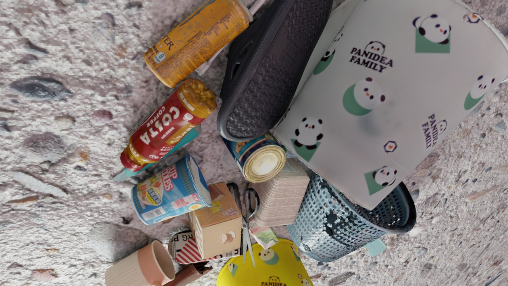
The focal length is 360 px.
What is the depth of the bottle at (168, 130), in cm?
53.0
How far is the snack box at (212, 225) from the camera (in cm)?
68.5
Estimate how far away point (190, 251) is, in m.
0.720
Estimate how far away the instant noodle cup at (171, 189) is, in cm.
60.8
